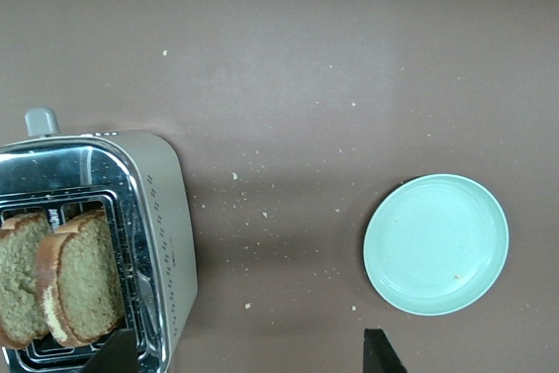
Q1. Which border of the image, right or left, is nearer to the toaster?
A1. left

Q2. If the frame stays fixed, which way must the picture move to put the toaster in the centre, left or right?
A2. right

